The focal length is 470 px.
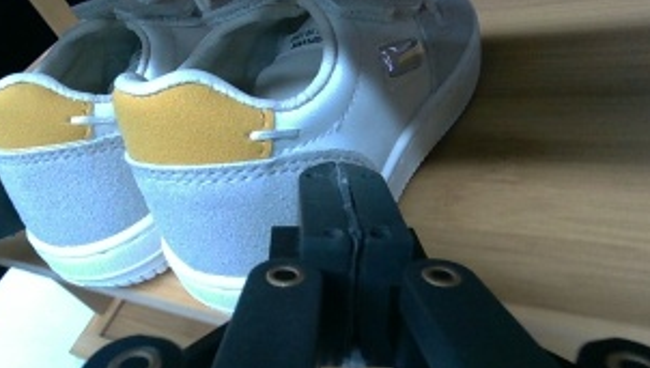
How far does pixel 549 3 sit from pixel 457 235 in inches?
4.94

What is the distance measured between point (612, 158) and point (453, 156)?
4.5 cm

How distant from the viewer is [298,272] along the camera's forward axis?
6.8cm

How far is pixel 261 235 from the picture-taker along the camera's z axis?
104mm

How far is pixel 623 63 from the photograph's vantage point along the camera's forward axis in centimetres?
16.8

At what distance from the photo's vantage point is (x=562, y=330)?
0.370 ft

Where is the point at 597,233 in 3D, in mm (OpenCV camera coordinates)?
(72, 13, 129)

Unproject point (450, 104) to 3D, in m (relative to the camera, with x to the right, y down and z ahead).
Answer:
(0.039, -0.025, 0.149)

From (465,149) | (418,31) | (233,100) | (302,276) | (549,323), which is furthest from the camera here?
(465,149)

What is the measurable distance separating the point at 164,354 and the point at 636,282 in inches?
4.45

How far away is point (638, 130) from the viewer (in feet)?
0.485

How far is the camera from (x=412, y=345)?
72mm

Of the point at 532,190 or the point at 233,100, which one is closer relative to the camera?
the point at 233,100

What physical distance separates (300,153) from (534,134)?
0.095 m

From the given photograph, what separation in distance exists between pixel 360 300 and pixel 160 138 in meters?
0.052

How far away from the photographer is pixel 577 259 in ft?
0.411

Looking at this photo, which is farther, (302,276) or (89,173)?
(89,173)

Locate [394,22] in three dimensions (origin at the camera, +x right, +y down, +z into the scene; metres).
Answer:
(0.019, -0.046, 0.132)

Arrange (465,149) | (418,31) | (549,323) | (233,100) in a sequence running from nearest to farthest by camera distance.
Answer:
(233,100) → (549,323) → (418,31) → (465,149)

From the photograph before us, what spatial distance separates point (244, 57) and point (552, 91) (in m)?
0.110

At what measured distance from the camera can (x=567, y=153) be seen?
0.488 feet

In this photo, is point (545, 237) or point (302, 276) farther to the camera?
point (545, 237)

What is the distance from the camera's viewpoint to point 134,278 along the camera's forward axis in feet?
0.480
